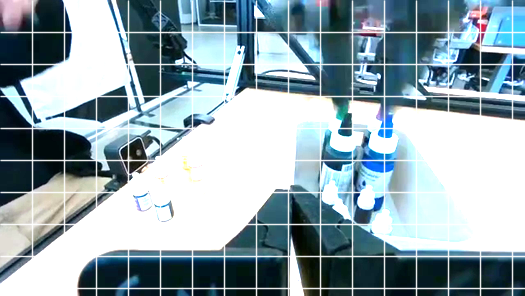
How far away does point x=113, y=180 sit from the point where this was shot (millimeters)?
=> approximately 364 millimeters
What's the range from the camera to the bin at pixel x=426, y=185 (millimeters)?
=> approximately 258 millimeters
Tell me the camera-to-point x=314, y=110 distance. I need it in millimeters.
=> approximately 588 millimeters
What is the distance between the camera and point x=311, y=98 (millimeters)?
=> approximately 653 millimeters
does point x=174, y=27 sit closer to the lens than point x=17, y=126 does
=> nope
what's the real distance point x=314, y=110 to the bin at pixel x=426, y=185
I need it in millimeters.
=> approximately 355 millimeters
